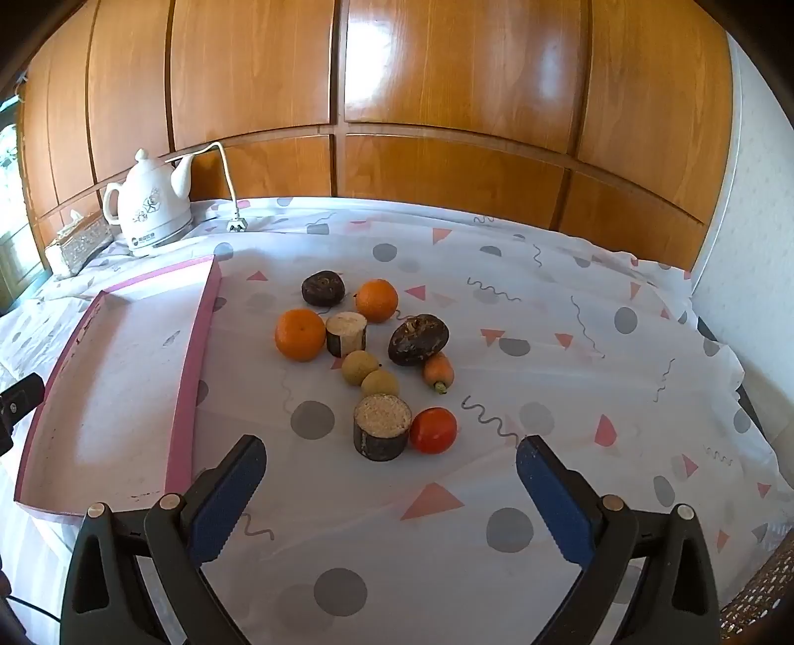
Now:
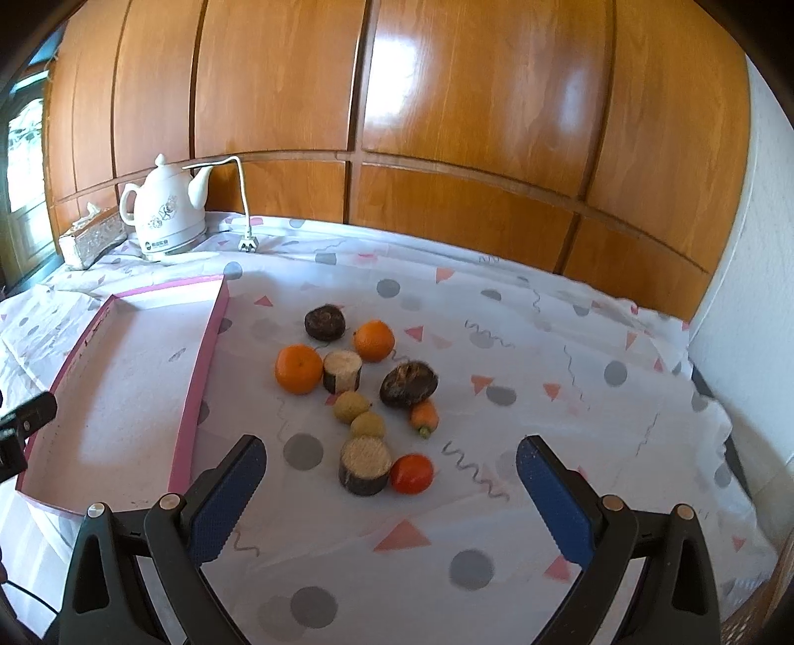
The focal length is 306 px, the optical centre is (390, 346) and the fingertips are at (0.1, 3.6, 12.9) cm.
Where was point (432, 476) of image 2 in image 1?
[456, 430]
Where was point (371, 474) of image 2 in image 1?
[390, 432]
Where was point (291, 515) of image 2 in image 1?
[305, 490]
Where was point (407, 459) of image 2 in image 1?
[427, 414]
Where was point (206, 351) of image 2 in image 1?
[200, 331]
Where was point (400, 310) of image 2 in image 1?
[399, 272]
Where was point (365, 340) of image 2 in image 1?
[367, 300]
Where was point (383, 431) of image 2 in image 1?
[397, 388]
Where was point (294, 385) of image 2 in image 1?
[296, 352]
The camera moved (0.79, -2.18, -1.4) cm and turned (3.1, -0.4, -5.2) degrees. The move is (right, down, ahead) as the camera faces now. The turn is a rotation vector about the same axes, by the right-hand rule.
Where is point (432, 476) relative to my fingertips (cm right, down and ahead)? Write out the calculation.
In image 1: (456, 430)
Lens distortion: too large to triangulate
Depth: about 18.8 cm
Right of the camera: about 2.8 cm
Down from the camera: about 8.6 cm
Offset = (right, down, depth) - fingertips = (2.8, 8.6, 18.8) - (0.1, 3.6, 12.9) = (2.7, 5.0, 5.9) cm
Between the fingers? no
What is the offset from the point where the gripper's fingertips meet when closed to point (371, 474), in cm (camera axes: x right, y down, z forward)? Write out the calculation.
In image 1: (390, 432)
Lens distortion: too large to triangulate
Depth: about 17.7 cm
Right of the camera: about -1.2 cm
Down from the camera: about 7.9 cm
Offset = (right, down, depth) - fingertips = (-1.2, 7.9, 17.7) - (0.1, 3.6, 12.9) = (-1.3, 4.3, 4.8) cm
Between the fingers? no
